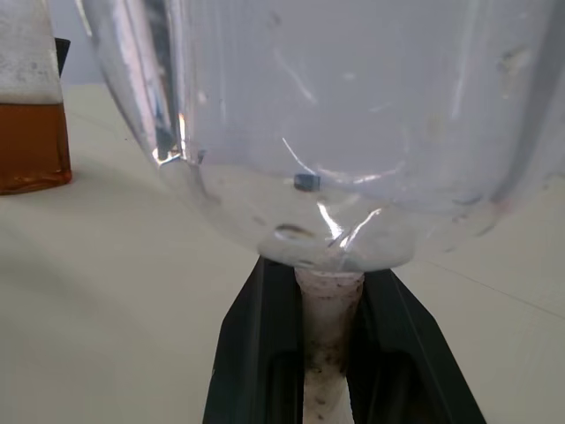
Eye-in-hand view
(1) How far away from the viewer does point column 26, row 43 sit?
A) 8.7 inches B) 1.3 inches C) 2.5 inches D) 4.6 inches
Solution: A) 8.7 inches
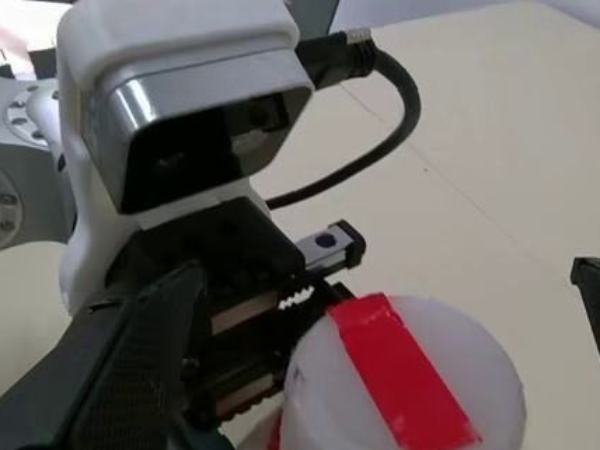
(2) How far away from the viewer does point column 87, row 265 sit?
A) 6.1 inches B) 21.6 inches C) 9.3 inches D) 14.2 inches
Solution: A) 6.1 inches
